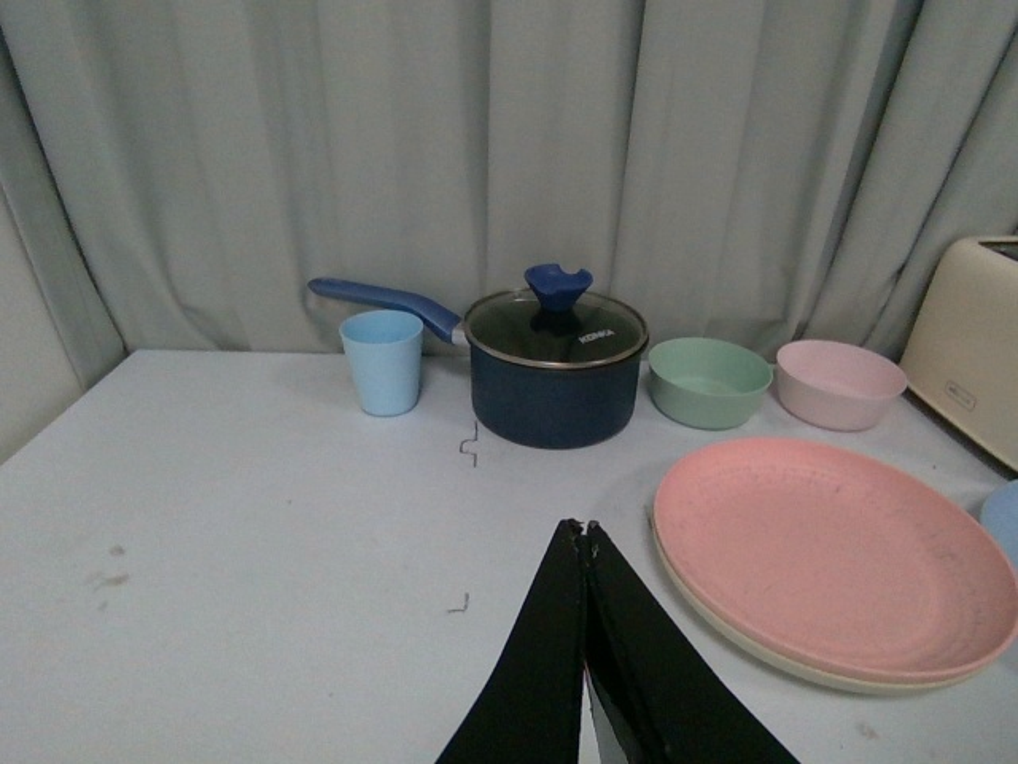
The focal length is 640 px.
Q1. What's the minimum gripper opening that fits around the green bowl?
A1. 11.4 centimetres

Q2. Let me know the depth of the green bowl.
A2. 57.0 centimetres

